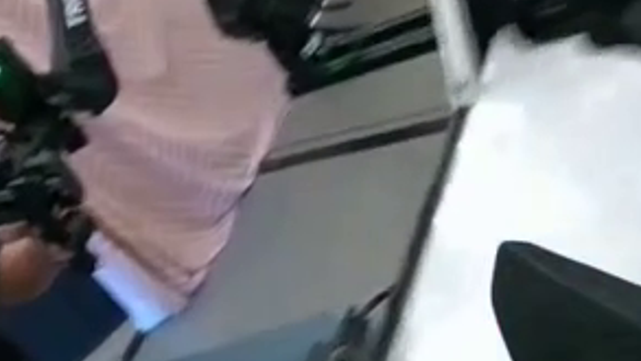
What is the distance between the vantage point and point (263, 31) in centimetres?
83.6

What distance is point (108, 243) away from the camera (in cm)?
192.5

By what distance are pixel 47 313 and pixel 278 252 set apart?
750mm

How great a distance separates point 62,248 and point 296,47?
1.223 ft

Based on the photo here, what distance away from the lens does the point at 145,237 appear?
6.612ft

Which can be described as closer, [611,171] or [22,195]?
[611,171]

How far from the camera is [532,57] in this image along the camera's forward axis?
27.68 inches

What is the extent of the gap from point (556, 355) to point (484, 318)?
433mm

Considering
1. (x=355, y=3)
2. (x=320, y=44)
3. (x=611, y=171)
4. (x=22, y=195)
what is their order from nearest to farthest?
(x=611, y=171)
(x=22, y=195)
(x=320, y=44)
(x=355, y=3)

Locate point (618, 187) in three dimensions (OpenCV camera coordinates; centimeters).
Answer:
(19.9, 0.4, 53.7)

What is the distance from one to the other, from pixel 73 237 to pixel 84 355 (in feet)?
5.411

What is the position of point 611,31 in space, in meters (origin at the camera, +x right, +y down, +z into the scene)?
(0.100, -0.053, 0.271)

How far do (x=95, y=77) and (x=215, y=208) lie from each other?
1.548m

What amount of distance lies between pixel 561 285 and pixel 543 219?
0.473 m

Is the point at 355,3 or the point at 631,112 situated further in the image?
the point at 355,3

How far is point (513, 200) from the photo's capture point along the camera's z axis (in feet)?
1.925

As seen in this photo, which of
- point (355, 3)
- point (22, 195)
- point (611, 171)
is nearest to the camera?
point (611, 171)

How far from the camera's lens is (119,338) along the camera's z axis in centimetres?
215.7

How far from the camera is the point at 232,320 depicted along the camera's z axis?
1.888 m

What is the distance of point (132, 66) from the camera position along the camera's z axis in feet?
6.569

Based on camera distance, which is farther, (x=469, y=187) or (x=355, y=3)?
(x=355, y=3)

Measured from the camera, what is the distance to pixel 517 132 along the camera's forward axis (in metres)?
0.639

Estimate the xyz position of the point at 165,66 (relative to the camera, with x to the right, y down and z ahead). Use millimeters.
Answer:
(-474, -346, 2093)
